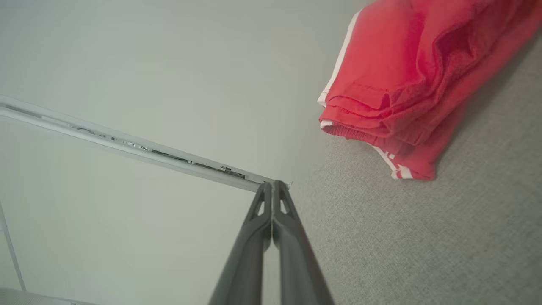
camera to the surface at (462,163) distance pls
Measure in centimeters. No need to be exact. 14 cm
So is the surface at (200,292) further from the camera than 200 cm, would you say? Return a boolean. False
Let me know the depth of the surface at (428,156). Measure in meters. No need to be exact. 0.16 m
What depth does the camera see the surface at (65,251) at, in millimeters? 849 mm
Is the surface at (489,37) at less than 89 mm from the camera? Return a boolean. False
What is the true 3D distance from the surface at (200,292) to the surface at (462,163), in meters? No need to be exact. 1.22 m
